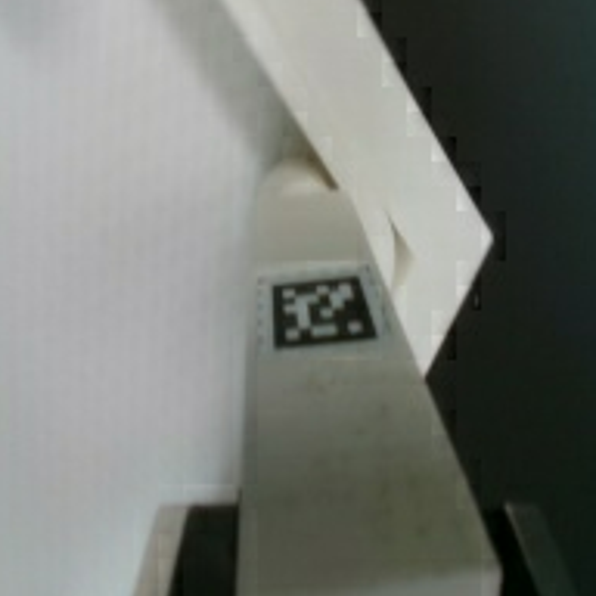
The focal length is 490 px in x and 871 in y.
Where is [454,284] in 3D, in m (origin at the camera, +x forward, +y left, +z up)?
(0.168, -0.054, 0.003)

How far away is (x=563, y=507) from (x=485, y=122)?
0.113 m

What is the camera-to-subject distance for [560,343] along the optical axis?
211 mm

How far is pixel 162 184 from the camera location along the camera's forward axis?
17.3cm

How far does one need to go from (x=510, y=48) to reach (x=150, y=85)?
0.434 feet

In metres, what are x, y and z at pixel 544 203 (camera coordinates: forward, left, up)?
(0.198, -0.101, 0.022)

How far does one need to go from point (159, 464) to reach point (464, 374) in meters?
0.126

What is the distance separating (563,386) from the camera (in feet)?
0.705

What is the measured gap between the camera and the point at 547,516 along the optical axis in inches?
8.92

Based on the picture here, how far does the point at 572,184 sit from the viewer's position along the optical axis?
19.8 cm

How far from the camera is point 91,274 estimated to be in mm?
175

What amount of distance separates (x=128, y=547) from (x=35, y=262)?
7.1cm

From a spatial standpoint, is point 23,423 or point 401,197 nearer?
point 401,197

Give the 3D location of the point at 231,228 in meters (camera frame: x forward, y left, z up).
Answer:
(0.180, 0.024, 0.014)

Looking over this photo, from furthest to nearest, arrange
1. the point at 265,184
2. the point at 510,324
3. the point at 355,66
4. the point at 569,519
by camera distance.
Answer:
the point at 569,519
the point at 510,324
the point at 265,184
the point at 355,66

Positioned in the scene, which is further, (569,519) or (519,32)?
(569,519)

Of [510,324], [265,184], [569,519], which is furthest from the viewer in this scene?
[569,519]

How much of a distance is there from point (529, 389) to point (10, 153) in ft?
0.680

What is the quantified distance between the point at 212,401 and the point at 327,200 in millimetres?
67

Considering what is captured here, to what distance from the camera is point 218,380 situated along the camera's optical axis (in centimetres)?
18.9

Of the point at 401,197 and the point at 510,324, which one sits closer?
the point at 401,197

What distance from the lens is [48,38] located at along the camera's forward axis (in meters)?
0.160

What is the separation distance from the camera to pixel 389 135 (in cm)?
15.5
